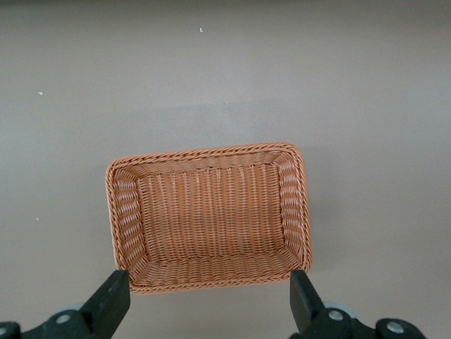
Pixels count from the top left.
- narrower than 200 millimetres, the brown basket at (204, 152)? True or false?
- False.
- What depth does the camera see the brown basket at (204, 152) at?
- Roughly 46.5 centimetres from the viewpoint.
